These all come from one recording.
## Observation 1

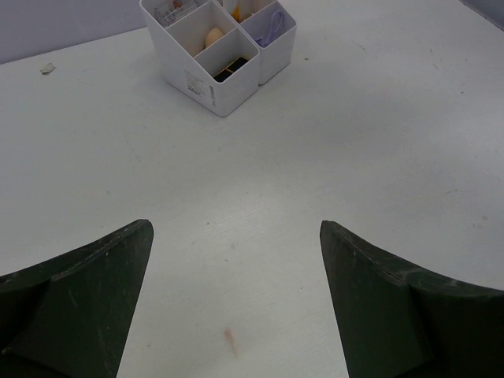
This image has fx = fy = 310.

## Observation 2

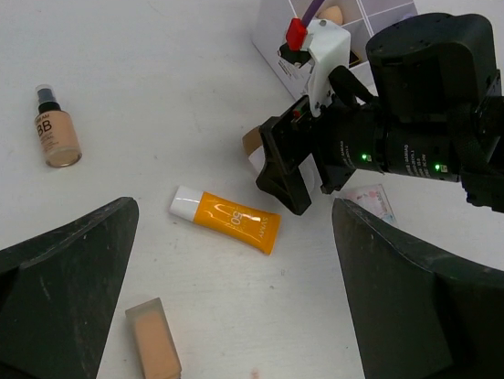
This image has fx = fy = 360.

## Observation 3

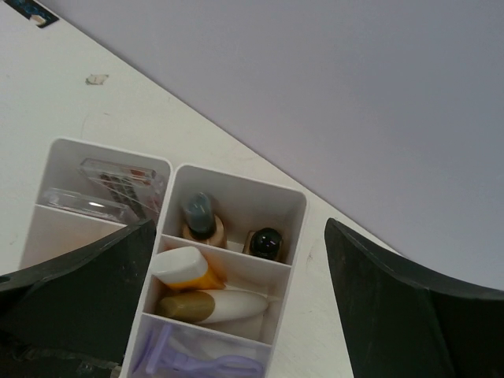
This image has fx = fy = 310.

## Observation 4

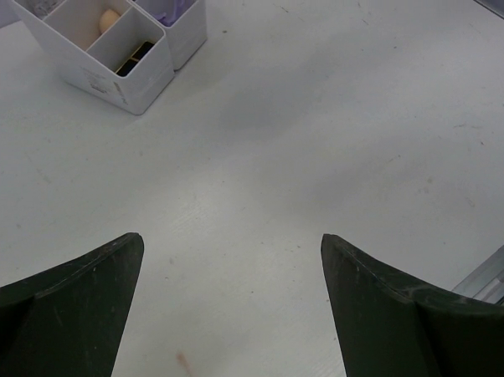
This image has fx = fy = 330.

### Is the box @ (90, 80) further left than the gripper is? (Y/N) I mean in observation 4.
Y

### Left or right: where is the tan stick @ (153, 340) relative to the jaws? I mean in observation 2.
The answer is left.

